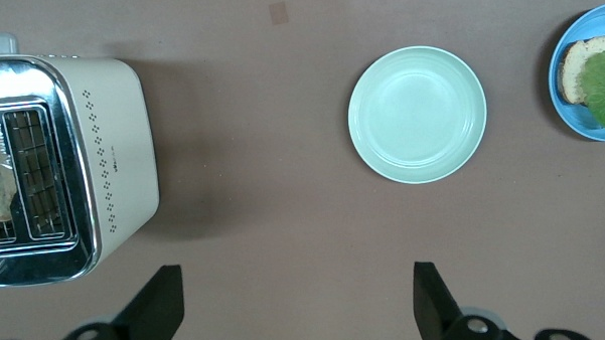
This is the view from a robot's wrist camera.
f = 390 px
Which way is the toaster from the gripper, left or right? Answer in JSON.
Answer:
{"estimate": "left"}
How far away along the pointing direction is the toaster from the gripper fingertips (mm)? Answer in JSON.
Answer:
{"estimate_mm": 277}
